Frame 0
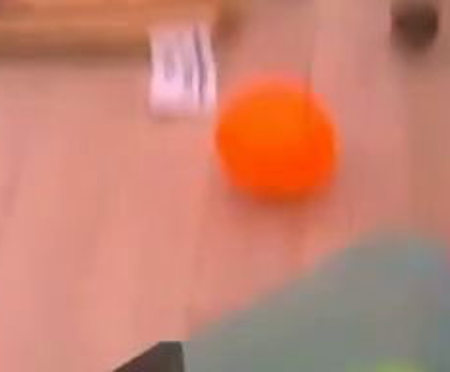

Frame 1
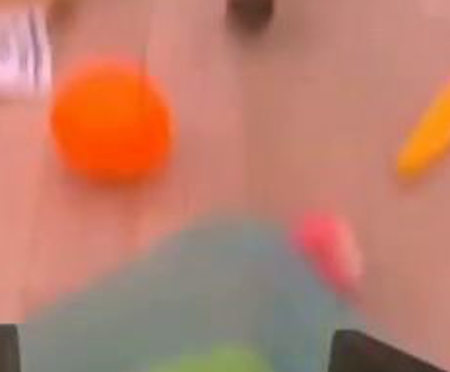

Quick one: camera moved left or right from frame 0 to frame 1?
right

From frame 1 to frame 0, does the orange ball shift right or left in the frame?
right

